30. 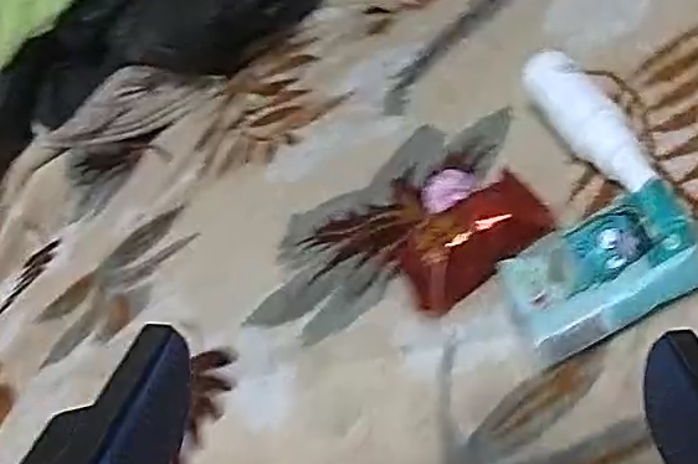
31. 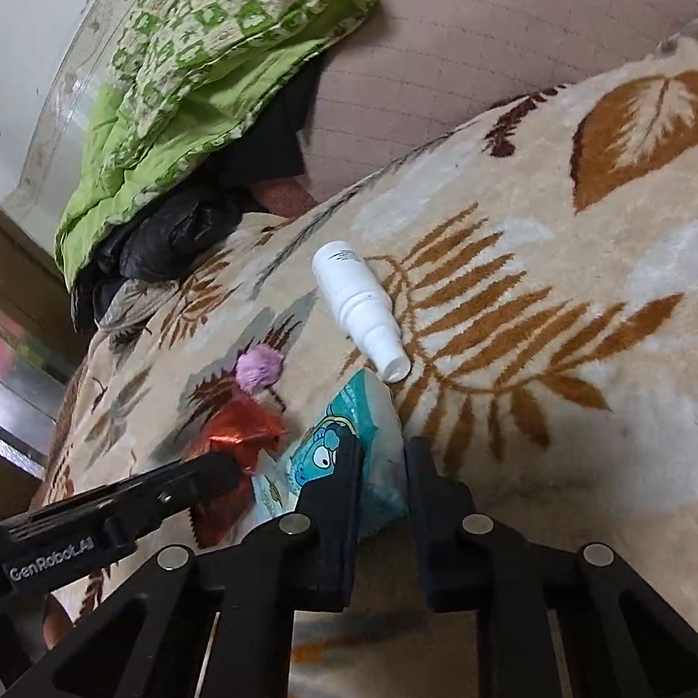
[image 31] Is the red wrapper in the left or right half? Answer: Left
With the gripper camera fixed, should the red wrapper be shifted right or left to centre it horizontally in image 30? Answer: Left
